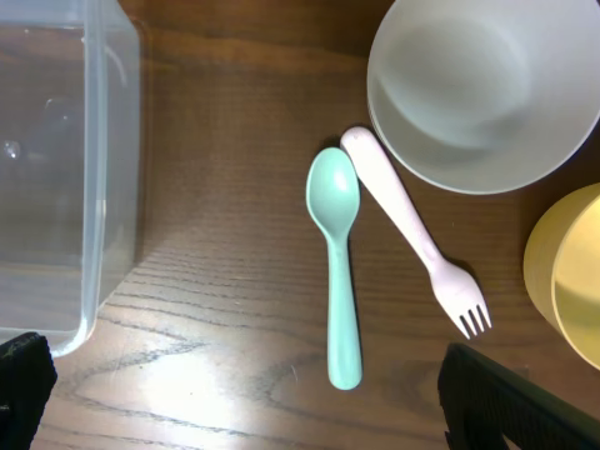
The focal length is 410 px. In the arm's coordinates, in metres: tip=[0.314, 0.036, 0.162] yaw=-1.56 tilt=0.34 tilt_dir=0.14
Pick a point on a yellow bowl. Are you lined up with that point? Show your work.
Yellow bowl: at (584, 251)
Where the gripper would land: (252, 251)
Error right in the image: about 0.209 m
Error up in the image: about 0.005 m
Image right, in the arm's axes = (cos(yaw), sin(yaw)) = (cos(-1.56), sin(-1.56)) = (0.011, -1.000)
Image up, in the arm's axes = (-sin(yaw), cos(yaw)) = (1.000, 0.011)
Move = error right * image right + error up * image up = 0.209 * (0.011, -1.000) + 0.005 * (1.000, 0.011) = (0.007, -0.209) m
New position = tip + move = (0.314, 0.036) + (0.007, -0.209) = (0.321, -0.173) m
Distance to move = sqrt(0.007^2 + (-0.209)^2) = 0.209 m
Lined up (within 0.02 m)? 0.209 >= 0.02, so no
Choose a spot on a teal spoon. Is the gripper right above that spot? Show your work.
Teal spoon: at (334, 191)
Where the gripper would land: (252, 251)
Error right in the image: about 0.051 m
Error up in the image: about 0.040 m
Image right, in the arm's axes = (cos(yaw), sin(yaw)) = (cos(-1.56), sin(-1.56)) = (0.011, -1.000)
Image up, in the arm's axes = (-sin(yaw), cos(yaw)) = (1.000, 0.011)
Move = error right * image right + error up * image up = 0.051 * (0.011, -1.000) + 0.040 * (1.000, 0.011) = (0.041, -0.051) m
New position = tip + move = (0.314, 0.036) + (0.041, -0.051) = (0.355, -0.015) m
Distance to move = sqrt(0.041^2 + (-0.051)^2) = 0.065 m
Lined up (within 0.02 m)? 0.065 >= 0.02, so no
